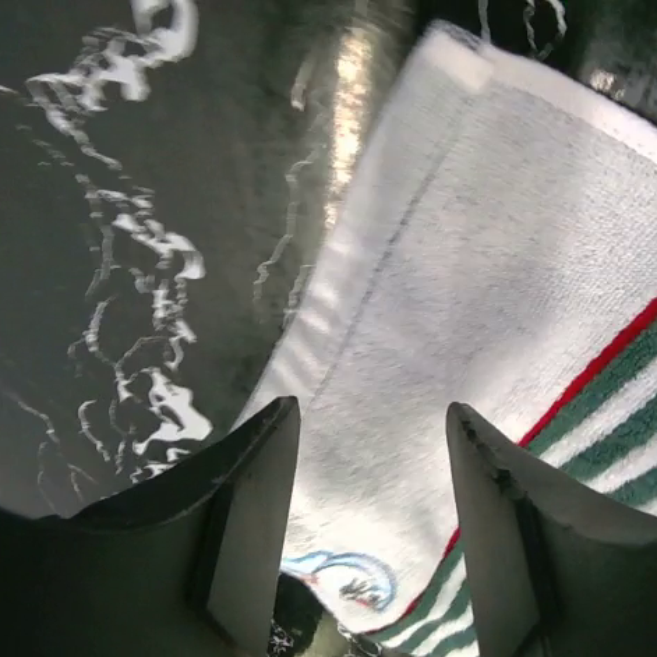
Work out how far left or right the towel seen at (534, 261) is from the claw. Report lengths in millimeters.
45 millimeters to the right
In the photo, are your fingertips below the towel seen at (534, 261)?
yes
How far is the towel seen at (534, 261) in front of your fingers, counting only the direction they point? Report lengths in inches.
1.3 inches
